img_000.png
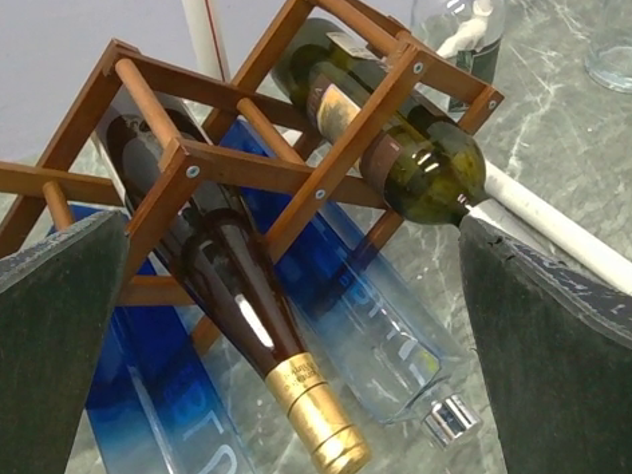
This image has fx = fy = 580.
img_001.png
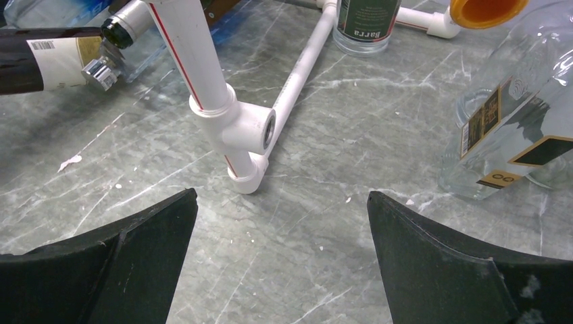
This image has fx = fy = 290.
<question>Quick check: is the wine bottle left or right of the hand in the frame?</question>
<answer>left</answer>
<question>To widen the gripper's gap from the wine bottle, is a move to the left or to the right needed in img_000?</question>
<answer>right</answer>
